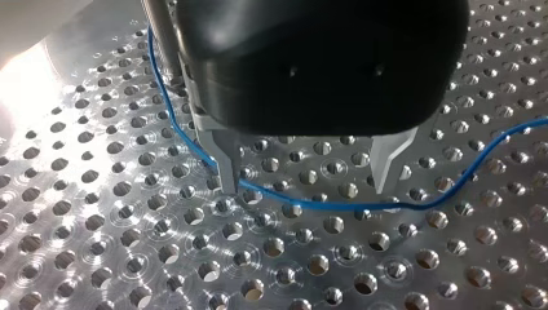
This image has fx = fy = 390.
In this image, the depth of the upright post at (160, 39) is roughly 8.4 inches.
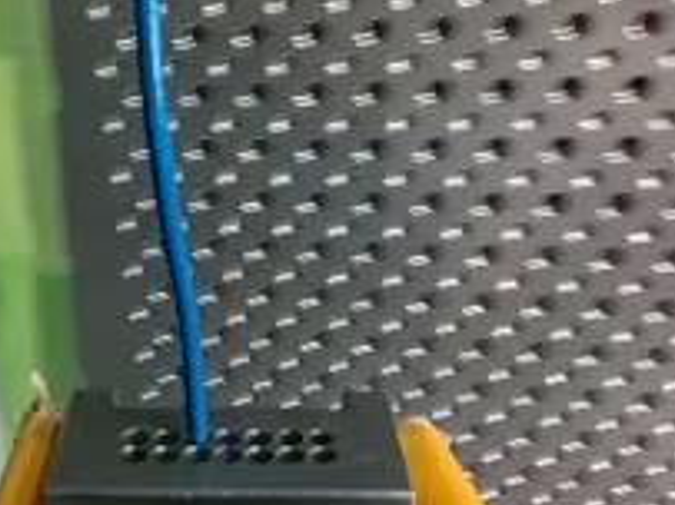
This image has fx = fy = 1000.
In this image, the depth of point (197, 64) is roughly 13.3 inches.
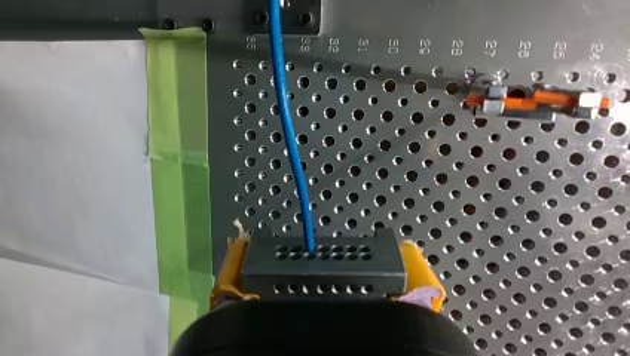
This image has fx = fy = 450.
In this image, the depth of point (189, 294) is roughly 15.0 inches.
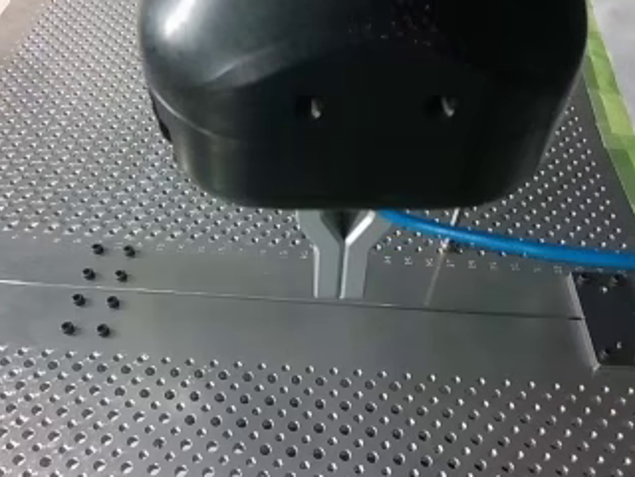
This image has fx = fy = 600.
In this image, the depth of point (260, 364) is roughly 19.5 inches.
